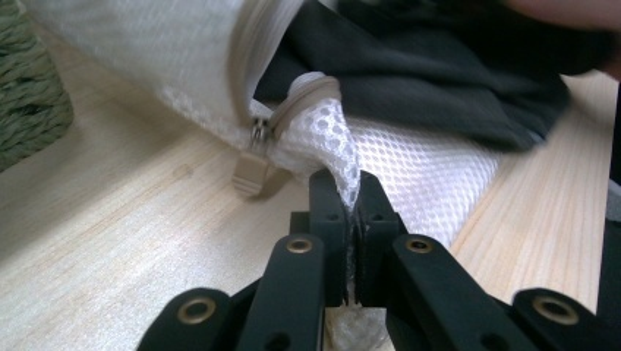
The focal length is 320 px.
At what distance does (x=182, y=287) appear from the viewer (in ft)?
0.304

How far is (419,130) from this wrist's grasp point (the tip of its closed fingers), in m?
0.053

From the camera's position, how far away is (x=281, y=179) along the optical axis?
107mm

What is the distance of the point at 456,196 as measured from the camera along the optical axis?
0.399 feet

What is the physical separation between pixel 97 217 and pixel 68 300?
24 millimetres

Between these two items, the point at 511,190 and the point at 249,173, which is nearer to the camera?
the point at 249,173

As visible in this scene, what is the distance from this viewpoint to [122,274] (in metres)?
0.090

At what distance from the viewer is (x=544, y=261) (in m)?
0.139

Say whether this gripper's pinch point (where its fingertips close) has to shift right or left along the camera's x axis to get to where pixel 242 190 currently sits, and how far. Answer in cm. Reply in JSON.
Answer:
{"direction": "left", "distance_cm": 3.4}

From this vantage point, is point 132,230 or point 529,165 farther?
point 529,165

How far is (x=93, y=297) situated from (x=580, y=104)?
298 mm

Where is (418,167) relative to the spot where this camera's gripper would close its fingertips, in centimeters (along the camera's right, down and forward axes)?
(3.2, -1.1, 1.1)

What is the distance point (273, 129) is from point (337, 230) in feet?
0.121

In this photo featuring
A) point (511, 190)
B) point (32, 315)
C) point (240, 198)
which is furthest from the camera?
point (511, 190)

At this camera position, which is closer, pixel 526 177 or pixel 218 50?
pixel 218 50

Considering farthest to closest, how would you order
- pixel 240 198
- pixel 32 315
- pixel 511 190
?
pixel 511 190 > pixel 240 198 > pixel 32 315

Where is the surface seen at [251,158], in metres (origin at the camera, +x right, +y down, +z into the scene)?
(-0.017, -0.005, 0.093)

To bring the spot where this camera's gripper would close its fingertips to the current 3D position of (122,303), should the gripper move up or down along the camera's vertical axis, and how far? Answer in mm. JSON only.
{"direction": "down", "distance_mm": 28}

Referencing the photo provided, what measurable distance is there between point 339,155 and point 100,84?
0.316 ft

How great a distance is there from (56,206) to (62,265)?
0.018m

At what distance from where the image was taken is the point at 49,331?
0.259 ft

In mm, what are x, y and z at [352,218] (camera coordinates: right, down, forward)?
(11, 11, 82)

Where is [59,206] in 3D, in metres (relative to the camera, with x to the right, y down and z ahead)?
(-0.074, 0.009, 0.093)

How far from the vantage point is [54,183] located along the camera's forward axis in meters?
0.096

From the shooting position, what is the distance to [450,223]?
113mm

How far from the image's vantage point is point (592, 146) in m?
0.200

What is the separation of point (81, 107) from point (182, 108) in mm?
36
